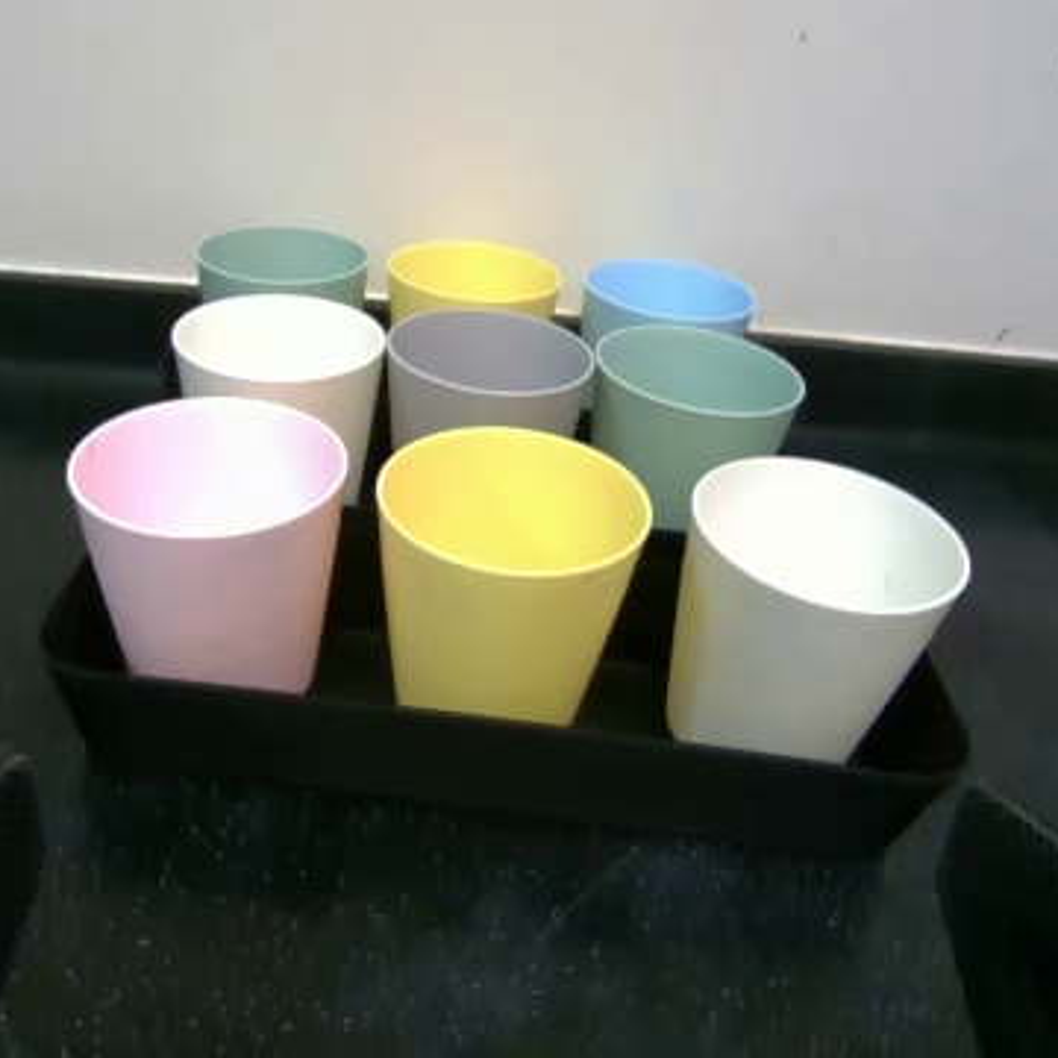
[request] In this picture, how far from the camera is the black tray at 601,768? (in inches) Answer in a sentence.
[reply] In camera coordinates, the black tray at 601,768 has a depth of 10.0 inches.
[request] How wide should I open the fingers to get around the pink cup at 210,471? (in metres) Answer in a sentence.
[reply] The pink cup at 210,471 measures 0.066 metres across.
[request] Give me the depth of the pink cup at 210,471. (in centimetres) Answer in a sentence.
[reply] Along the camera's viewing axis, the pink cup at 210,471 is 29.5 centimetres out.
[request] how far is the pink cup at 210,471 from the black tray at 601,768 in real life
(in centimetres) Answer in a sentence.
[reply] The distance from the black tray at 601,768 to the pink cup at 210,471 is 14.6 centimetres.
